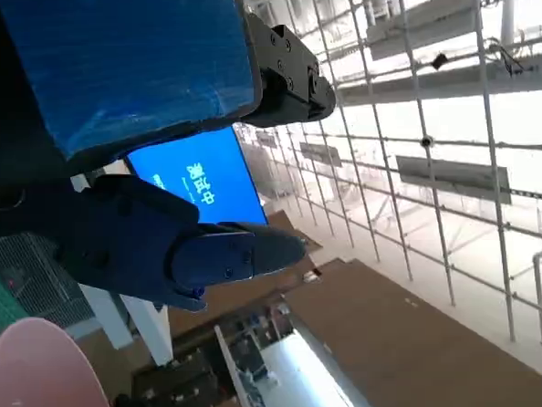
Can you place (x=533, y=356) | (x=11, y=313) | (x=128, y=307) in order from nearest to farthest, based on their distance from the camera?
(x=11, y=313)
(x=128, y=307)
(x=533, y=356)

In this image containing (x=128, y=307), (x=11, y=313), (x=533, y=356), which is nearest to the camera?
(x=11, y=313)

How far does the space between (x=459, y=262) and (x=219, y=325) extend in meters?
2.47

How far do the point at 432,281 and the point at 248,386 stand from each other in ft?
7.08

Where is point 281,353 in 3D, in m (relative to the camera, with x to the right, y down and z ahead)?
(0.092, 1.318, 3.115)

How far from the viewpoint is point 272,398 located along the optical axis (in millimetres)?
2674

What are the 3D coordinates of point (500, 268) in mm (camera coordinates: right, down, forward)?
(2072, 589, 3242)

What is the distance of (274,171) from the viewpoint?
631.2cm

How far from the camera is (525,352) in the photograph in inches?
107.65

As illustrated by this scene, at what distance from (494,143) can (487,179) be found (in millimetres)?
335

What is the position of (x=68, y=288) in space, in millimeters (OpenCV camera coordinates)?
(-699, 295, 1209)

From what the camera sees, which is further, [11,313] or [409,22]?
[409,22]

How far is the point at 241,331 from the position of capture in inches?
133.09

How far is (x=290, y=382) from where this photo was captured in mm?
2798

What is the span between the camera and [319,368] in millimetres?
2901

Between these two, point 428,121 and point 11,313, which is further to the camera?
point 428,121

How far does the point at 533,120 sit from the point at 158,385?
3487 mm

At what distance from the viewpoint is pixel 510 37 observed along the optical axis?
256.8 centimetres

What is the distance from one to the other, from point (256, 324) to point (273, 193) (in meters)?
3.19

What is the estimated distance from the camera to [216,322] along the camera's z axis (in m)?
3.43

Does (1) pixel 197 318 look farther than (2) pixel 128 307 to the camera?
Yes

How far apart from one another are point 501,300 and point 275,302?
81.02 inches

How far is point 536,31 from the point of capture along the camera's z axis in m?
2.45
